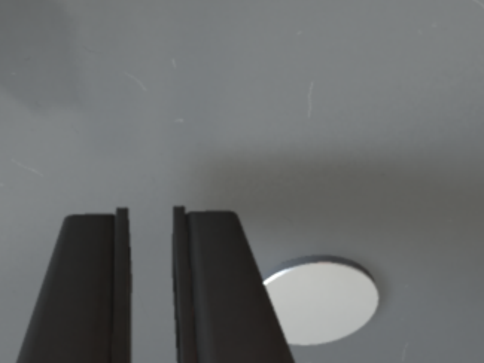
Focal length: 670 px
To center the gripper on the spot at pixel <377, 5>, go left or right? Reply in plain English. My answer: right.
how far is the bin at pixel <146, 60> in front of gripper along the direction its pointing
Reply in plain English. 0.013 metres from the fingertips.
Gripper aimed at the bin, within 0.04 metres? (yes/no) yes
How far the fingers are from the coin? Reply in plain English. 0.038 metres, roughly.
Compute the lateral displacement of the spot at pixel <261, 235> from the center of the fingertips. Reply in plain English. 0.017 metres to the right, more or less.
